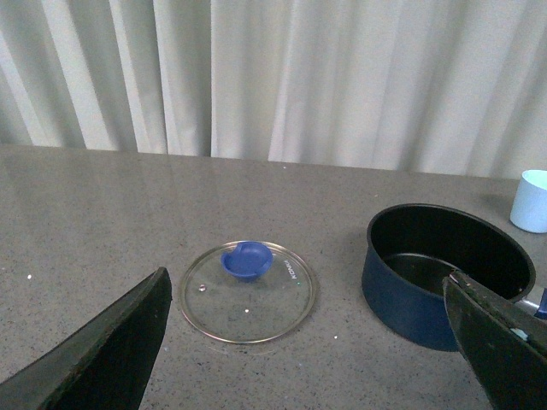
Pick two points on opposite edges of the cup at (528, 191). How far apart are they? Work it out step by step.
True span ≈ 9.8 cm
Edges: (528, 170), (528, 231)
Apparent span = 231 - 170 = 61 px
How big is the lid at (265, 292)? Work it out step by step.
True span ≈ 16.5 cm
Edges: (180, 292), (315, 292)
Apparent span = 315 - 180 = 135 px
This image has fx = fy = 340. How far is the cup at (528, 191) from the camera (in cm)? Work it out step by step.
Depth = focal length · true span / apparent span = 340 · 9.8 / 61 = 54.6 cm
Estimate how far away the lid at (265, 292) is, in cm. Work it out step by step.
Depth = focal length · true span / apparent span = 340 · 16.5 / 135 = 41.6 cm
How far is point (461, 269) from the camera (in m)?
0.447
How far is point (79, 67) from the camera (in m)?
0.677
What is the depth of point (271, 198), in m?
0.618
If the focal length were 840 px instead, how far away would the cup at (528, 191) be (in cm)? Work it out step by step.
Depth = focal length · true span / apparent span = 840 · 9.8 / 61 = 135.0 cm
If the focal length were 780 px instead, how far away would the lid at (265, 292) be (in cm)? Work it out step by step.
Depth = focal length · true span / apparent span = 780 · 16.5 / 135 = 95.3 cm
